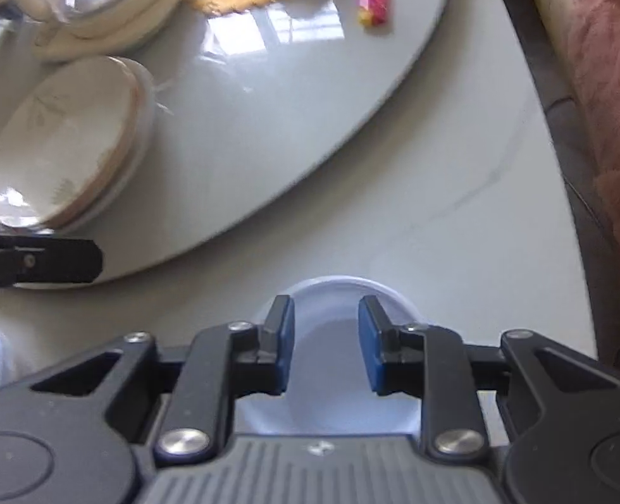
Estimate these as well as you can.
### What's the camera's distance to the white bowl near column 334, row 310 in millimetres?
298

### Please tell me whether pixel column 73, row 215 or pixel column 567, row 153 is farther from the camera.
pixel column 567, row 153

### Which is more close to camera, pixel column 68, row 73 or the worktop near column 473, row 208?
worktop near column 473, row 208

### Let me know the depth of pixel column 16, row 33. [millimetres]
582

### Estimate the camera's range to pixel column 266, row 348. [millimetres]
103

